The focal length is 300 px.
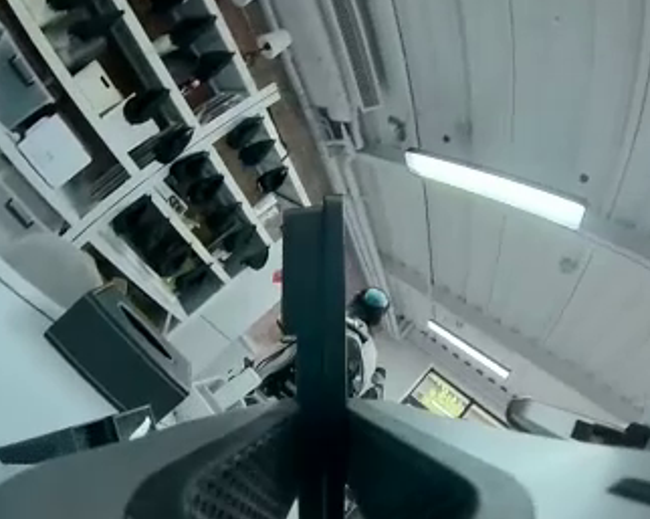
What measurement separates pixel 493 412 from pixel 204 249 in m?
4.769

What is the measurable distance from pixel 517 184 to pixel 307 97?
74.64 inches

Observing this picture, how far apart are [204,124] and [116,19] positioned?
0.739 m

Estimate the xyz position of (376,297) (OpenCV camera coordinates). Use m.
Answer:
(0.241, 0.181, 1.417)

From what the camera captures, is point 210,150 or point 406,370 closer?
point 210,150

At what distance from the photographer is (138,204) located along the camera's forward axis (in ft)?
5.077

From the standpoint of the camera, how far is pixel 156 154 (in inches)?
58.09

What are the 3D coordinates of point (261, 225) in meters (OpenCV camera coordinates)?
(-0.466, -0.251, 2.197)

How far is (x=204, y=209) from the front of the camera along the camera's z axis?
1962 mm

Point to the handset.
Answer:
(315,316)

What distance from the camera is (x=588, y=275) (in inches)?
75.92

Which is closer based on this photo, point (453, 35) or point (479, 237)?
point (453, 35)

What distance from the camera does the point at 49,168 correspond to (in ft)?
3.868

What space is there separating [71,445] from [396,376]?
209.05 inches

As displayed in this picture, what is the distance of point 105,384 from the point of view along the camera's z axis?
35.9 cm

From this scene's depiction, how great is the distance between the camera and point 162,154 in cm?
146.8

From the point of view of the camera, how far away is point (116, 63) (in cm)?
154.3

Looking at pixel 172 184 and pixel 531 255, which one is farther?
pixel 531 255
